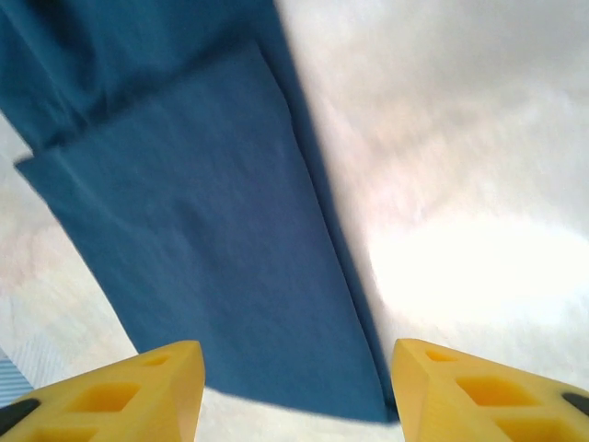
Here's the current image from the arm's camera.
**Is the distance from the camera to the surface at 285,169 smaller than the distance from the camera to the surface at 42,130? True or false?**
true

**Judge whether the surface at 484,268 lies more than 0.08 m away from the camera. True or false?**
true

**What's the distance between the surface at 309,354 and the surface at 285,315?**
0.029 m

**Taking the surface at 347,17 as the reference, how far behind it is the surface at 309,354 in depth?**
0.082 m

**What's the depth to the surface at 190,334?**
0.244 m

